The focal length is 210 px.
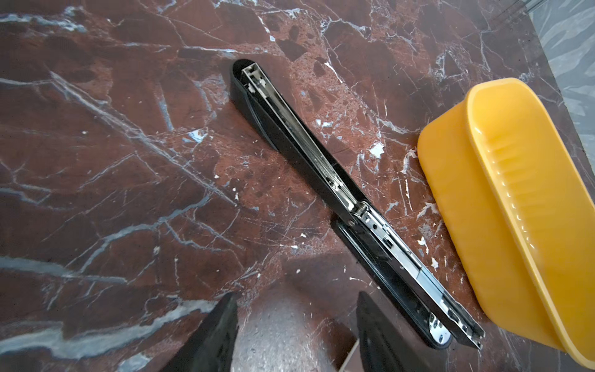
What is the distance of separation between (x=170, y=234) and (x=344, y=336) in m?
0.148

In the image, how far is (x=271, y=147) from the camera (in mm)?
179

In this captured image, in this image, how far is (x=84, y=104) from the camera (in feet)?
0.449

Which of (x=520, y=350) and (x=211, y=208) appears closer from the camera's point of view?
(x=211, y=208)

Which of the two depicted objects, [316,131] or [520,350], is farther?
[520,350]

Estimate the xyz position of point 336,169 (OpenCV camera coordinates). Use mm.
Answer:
(32, -12, 170)

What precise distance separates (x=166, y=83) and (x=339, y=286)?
20.3cm

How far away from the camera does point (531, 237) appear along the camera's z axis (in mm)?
274

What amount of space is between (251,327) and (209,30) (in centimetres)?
22.6

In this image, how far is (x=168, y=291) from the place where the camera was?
0.429ft

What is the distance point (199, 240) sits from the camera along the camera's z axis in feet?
0.470

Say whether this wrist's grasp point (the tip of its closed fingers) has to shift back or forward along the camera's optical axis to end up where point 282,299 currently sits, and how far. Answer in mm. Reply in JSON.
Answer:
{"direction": "forward", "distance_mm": 60}

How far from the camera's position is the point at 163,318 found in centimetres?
12.7

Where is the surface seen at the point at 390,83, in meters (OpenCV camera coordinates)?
(0.115, -0.116, 0.255)

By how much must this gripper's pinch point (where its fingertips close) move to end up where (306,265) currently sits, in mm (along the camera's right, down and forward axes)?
(9, 9, 73)

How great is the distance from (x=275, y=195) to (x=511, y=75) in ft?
1.681

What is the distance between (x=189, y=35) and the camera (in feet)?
0.572

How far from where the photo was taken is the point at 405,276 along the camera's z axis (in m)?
0.167

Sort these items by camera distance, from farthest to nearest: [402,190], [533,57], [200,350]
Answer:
1. [533,57]
2. [402,190]
3. [200,350]

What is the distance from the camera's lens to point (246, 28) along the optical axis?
197mm

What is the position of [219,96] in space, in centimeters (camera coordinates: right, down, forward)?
(-6.3, -6.8, 17.2)

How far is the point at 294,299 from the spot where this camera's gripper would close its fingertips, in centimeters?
7.0

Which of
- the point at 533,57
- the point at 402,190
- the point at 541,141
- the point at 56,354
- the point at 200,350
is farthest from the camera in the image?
the point at 533,57

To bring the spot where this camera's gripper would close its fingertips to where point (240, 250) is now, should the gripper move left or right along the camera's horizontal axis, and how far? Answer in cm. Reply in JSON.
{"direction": "left", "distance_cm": 4.0}

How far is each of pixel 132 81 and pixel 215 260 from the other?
0.134 meters

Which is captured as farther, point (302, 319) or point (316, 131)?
point (316, 131)

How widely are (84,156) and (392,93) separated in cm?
29.0
